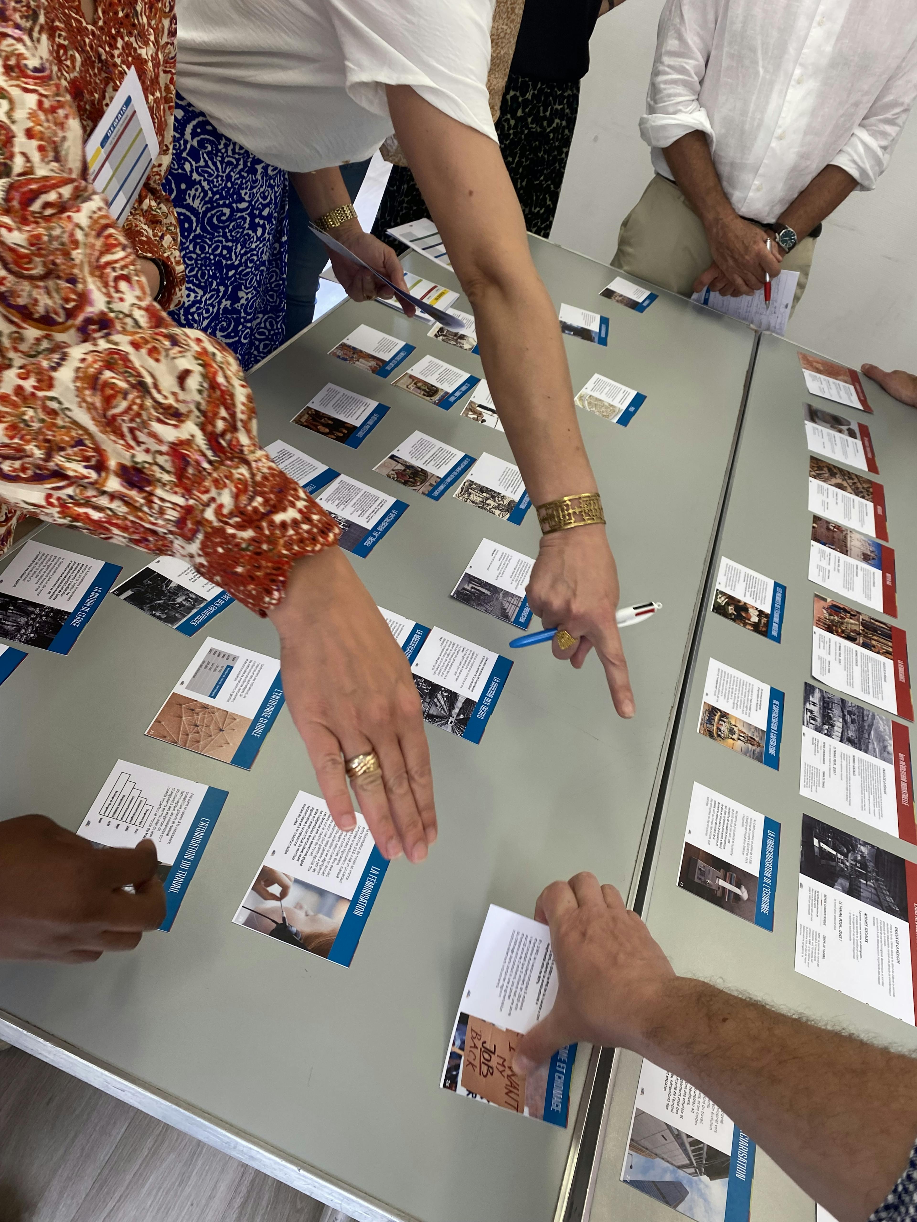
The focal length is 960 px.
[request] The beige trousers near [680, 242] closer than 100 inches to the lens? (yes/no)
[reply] Yes
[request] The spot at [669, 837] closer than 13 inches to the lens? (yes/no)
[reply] No
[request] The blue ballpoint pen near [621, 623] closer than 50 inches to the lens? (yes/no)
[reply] Yes
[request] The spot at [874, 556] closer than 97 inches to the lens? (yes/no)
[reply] Yes
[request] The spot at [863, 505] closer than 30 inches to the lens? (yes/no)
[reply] No
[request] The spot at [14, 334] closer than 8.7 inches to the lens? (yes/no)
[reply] No
